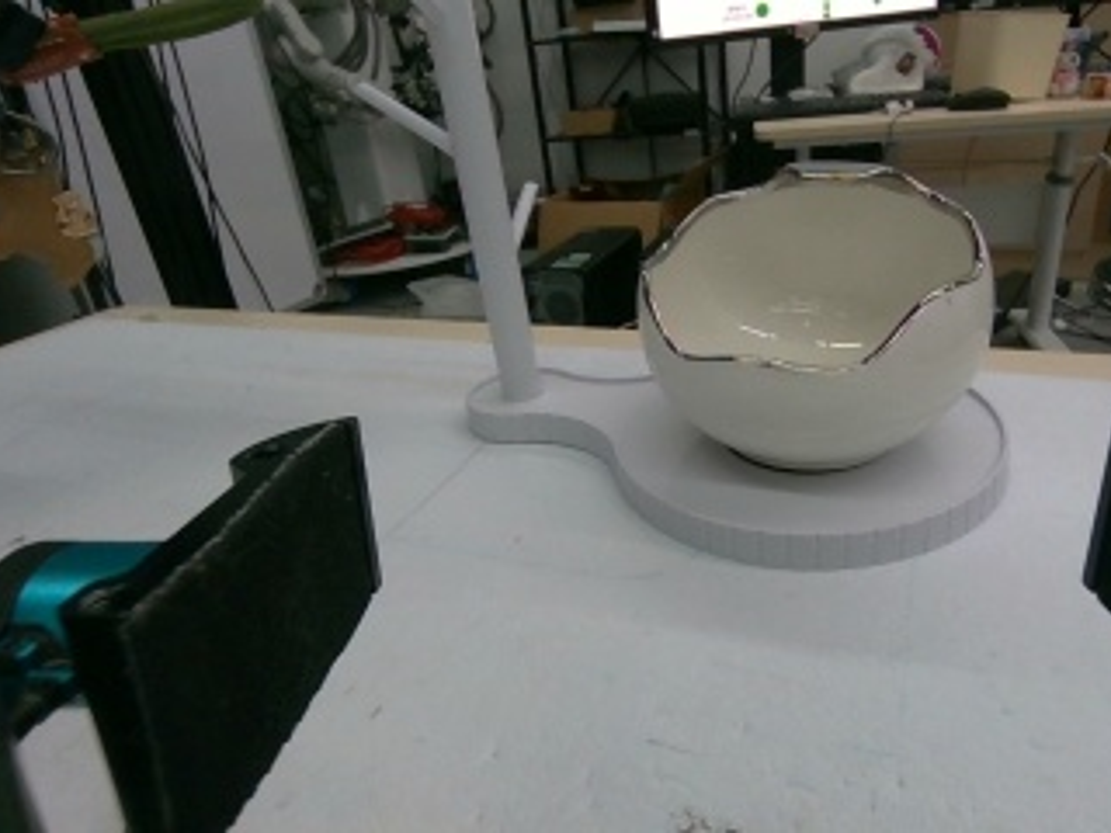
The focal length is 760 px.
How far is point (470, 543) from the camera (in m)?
0.298
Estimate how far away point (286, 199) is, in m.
2.567
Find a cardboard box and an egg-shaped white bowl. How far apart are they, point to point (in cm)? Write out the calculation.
Cardboard box: pixel (647, 203), depth: about 260.3 cm
Egg-shaped white bowl: pixel (814, 289), depth: about 34.0 cm
Offset across the image: about 67.9 cm
Depth offset = 260.3 - 34.0 = 226.3 cm
Total distance = sqrt(offset across the image^2 + depth offset^2) = sqrt(67.9^2 + 226.3^2) = 236.3 cm
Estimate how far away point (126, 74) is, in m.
1.145
